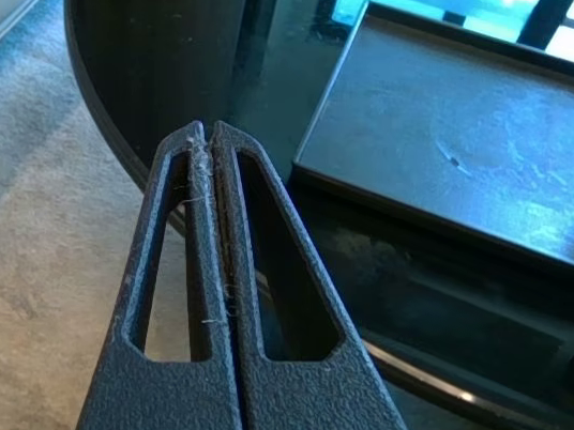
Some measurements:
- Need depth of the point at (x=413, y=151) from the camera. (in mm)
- 566mm
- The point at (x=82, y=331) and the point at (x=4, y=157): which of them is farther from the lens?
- the point at (x=4, y=157)
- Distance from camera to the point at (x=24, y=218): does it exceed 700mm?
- yes
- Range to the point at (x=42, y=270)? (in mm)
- 935mm
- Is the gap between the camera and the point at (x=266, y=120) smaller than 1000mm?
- yes
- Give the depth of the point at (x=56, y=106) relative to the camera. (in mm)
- 1146mm
